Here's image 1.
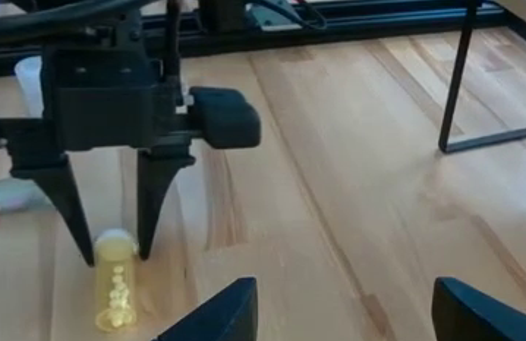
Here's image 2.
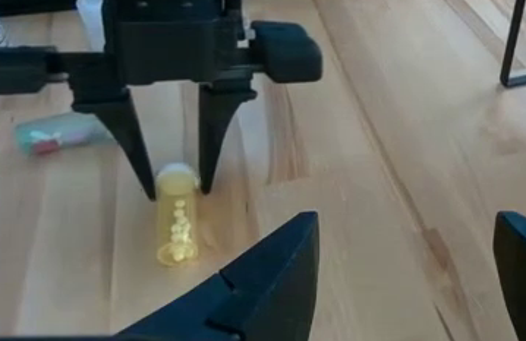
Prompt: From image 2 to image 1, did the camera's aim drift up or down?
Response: up

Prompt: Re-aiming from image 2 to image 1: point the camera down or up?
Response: up

